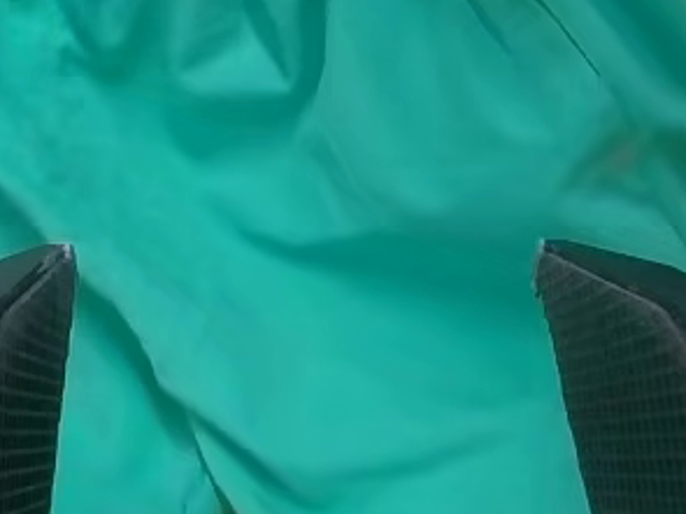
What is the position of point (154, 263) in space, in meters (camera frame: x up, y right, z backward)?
(-0.002, -0.068, -0.327)

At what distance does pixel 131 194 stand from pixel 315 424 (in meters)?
0.10

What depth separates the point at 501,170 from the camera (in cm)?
30.7

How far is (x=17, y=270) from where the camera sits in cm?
9.0

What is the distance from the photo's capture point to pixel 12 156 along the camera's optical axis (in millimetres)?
311

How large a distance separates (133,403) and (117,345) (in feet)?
0.07

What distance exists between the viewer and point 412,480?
30.9 centimetres

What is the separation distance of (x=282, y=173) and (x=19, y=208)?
95 mm

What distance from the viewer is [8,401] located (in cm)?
7.6

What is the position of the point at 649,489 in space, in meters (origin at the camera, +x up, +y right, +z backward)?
(-0.020, 0.027, -0.085)

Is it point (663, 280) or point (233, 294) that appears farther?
point (233, 294)

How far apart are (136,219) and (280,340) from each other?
2.69 inches

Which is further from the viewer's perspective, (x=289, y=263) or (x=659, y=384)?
(x=289, y=263)

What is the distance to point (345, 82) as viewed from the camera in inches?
12.39

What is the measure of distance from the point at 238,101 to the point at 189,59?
24mm

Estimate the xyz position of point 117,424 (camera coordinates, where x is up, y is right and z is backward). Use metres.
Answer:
(-0.061, -0.082, -0.331)

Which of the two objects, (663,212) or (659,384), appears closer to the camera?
(659,384)

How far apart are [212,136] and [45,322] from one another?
251 millimetres

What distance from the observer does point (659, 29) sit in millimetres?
297

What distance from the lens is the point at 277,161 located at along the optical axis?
0.33 metres

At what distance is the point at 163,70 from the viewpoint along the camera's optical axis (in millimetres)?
328
